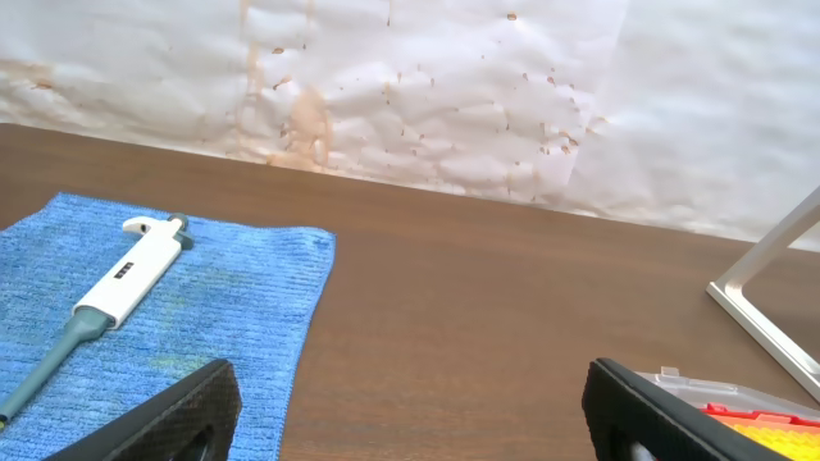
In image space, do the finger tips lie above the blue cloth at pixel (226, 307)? No.
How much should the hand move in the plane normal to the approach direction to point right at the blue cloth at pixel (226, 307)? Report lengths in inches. Left: 6.1 in, down: 5.2 in.
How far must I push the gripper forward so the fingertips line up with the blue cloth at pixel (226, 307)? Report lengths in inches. About 7.6 in.
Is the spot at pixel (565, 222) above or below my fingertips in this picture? Above.
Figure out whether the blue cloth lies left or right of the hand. Left.
